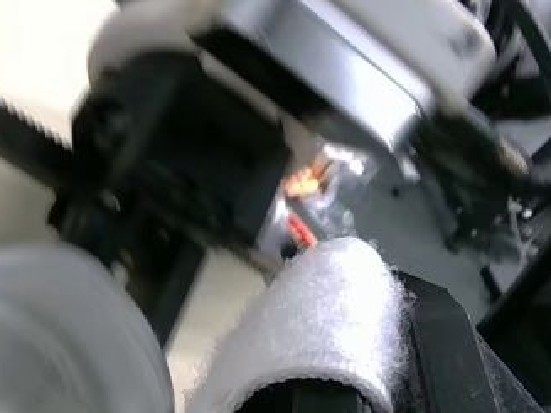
Depth to the spot at pixel (x=452, y=86), please. [millimeters] Return JSON.
Answer: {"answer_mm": 118}
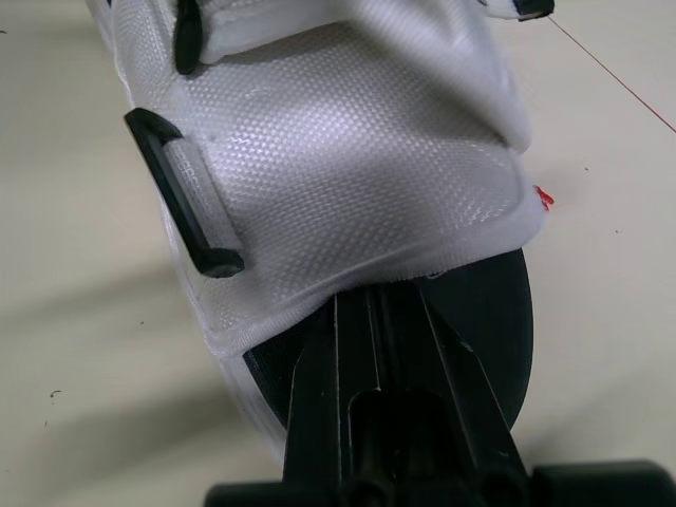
Depth to the spot at pixel (x=413, y=134), please. [millimeters] Return JSON.
Answer: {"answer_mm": 84}
